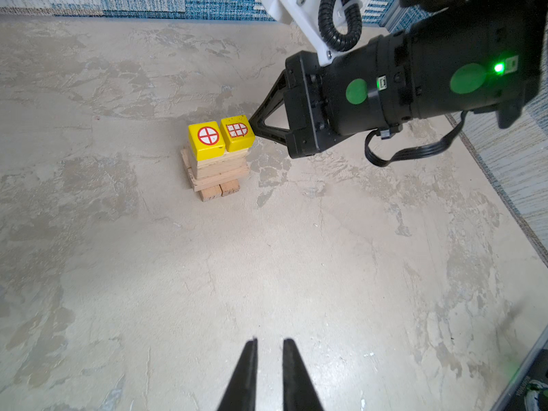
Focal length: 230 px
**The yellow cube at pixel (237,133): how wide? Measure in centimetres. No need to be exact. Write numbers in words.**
Three centimetres

